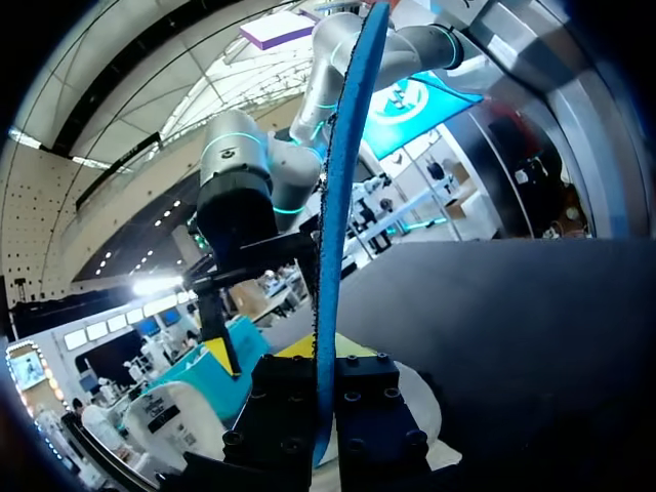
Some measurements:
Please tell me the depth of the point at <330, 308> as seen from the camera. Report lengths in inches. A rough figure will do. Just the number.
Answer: 3
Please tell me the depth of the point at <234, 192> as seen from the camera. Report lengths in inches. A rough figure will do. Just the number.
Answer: 6
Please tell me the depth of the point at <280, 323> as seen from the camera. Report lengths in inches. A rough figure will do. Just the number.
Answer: 37
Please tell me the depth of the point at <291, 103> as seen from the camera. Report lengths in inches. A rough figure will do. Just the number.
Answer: 196
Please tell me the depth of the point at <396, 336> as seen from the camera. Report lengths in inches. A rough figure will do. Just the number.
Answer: 13
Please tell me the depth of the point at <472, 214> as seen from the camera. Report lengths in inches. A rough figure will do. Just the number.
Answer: 61
